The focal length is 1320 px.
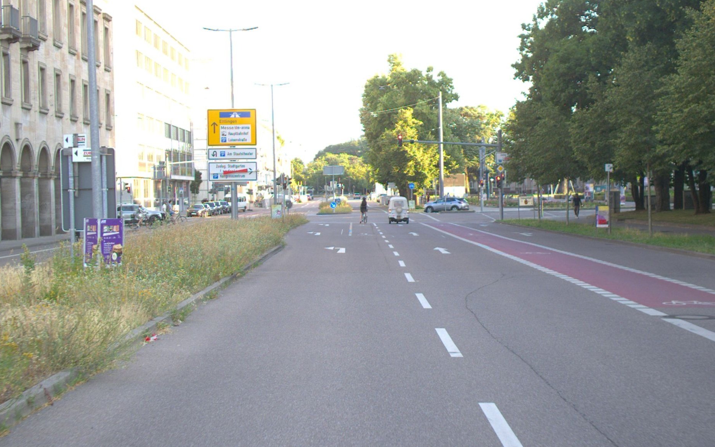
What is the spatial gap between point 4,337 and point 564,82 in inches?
2471

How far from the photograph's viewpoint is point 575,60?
68.0 m

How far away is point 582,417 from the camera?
31.8 feet

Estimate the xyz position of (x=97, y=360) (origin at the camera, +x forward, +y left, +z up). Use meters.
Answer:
(11.22, 2.21, -1.16)

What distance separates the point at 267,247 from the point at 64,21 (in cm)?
4211

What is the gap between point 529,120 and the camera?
7901 cm

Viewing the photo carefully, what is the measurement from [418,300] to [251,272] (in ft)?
18.9

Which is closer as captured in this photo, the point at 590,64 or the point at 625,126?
the point at 625,126

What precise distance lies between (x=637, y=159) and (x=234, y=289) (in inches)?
1172

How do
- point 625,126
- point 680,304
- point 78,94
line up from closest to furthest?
point 680,304, point 625,126, point 78,94

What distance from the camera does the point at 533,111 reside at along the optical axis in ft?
258

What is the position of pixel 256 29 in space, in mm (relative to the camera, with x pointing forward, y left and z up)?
(54782, 4209, 8016)

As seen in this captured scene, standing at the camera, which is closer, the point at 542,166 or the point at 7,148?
the point at 7,148

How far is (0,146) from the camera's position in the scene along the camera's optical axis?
5870cm

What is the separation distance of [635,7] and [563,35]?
20704 millimetres

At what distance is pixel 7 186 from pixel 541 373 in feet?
165

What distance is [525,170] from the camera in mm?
78323

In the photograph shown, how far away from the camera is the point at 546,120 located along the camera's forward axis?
259ft

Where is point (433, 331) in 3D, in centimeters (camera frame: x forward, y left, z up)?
(1603, -92, -131)

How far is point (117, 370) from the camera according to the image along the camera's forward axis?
1122cm

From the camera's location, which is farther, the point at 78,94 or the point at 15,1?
the point at 78,94

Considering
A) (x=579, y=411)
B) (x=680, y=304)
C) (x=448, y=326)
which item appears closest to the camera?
(x=579, y=411)

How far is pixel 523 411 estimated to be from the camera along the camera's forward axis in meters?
9.98
